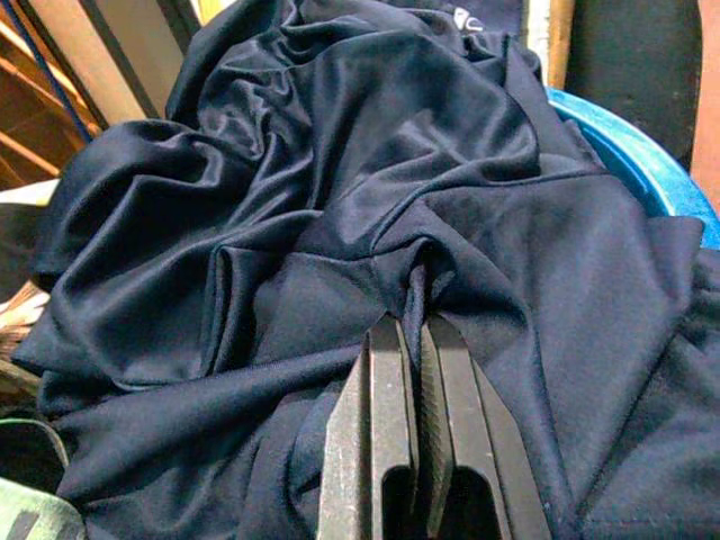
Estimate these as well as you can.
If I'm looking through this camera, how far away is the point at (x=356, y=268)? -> about 12.5 cm
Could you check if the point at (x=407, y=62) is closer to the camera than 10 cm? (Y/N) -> N
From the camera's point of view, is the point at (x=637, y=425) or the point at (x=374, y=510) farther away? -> the point at (x=637, y=425)
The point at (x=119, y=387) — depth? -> about 14.9 cm
